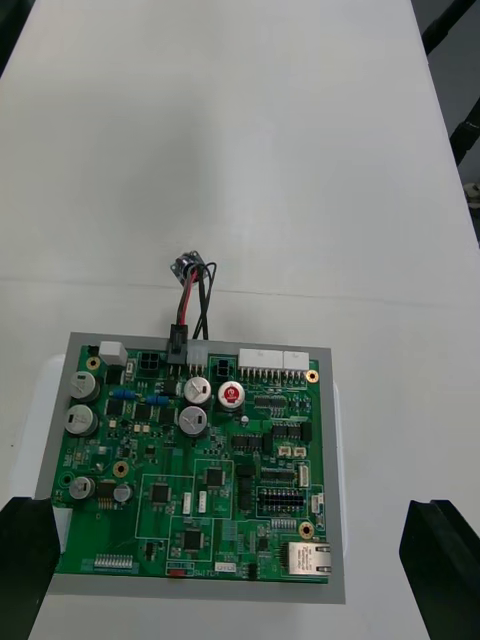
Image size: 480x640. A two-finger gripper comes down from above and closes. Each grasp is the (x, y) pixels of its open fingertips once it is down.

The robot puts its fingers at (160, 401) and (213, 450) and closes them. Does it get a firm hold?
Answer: Yes

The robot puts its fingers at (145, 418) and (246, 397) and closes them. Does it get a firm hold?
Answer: No

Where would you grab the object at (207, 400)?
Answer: [[181, 362], [213, 458]]

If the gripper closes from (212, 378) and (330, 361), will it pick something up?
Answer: No

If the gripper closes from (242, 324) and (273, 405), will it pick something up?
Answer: Yes

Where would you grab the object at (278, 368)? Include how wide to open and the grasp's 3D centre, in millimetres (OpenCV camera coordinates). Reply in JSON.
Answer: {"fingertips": [[248, 327], [283, 402]], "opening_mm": 61, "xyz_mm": [22, 31, 286]}

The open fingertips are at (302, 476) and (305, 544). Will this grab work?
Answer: No

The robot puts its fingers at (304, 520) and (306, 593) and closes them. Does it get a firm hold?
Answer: Yes

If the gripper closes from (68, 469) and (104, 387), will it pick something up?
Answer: No

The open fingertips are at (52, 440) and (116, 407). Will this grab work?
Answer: Yes

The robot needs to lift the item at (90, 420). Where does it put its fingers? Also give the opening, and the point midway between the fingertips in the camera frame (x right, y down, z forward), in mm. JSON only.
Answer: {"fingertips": [[51, 409], [118, 434]], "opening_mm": 49, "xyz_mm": [-100, 68, 262]}

